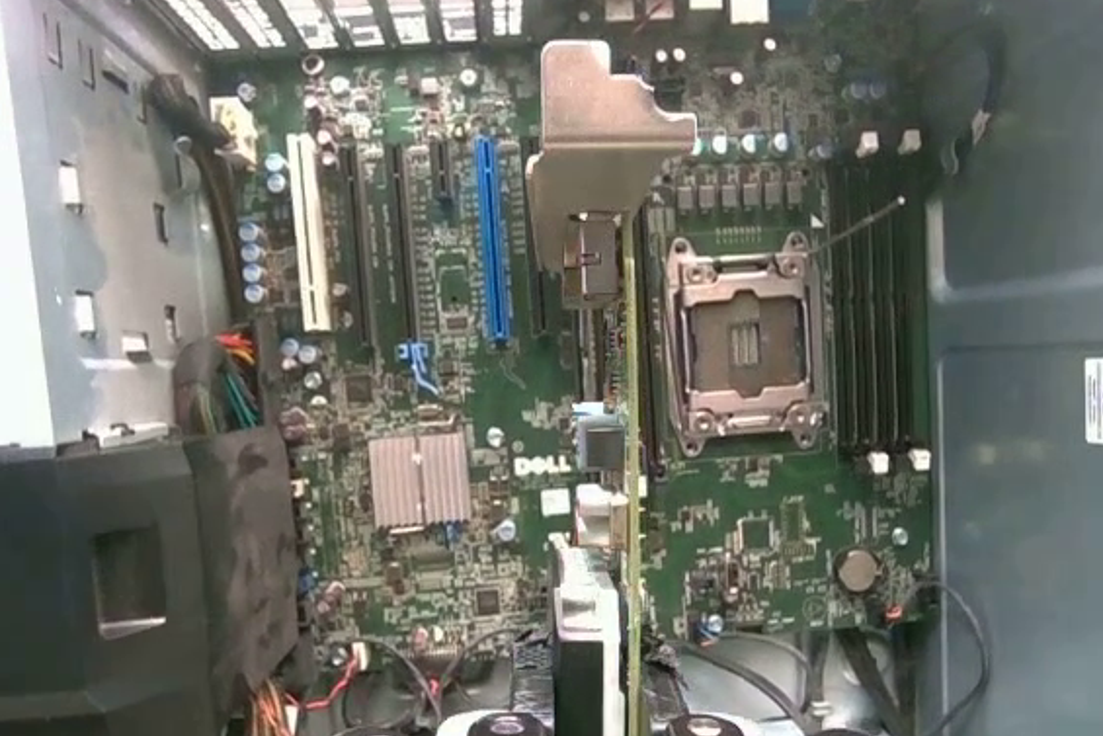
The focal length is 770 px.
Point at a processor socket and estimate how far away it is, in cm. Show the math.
Pixel: (744, 356)
Edges: (741, 257), (749, 434)
Span in pixels = √((749 - 741)² + (434 - 257)²) = 177 px
Actual span ≈ 8.4 cm
Depth = focal length · actual span / span in pixels = 770 · 8.4 / 177 = 36.5 cm
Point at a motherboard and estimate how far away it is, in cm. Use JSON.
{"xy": [449, 424], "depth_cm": 35.9}
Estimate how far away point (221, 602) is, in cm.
26.0
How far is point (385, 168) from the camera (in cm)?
35.1
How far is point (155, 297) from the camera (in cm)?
28.3
